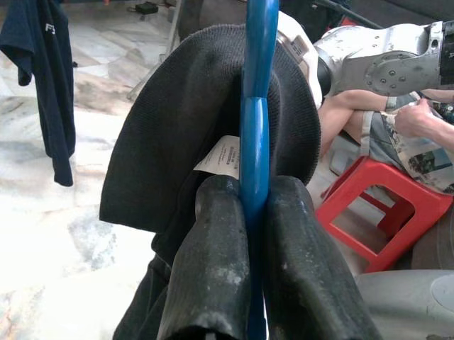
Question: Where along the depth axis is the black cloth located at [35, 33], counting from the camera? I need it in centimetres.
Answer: 65cm or so.

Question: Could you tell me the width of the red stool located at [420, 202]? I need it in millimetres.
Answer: 394mm wide.

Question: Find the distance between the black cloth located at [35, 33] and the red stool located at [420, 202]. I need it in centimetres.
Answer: Roughly 118cm in a straight line.

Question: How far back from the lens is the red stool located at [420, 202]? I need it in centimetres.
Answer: I'd estimate 91cm.

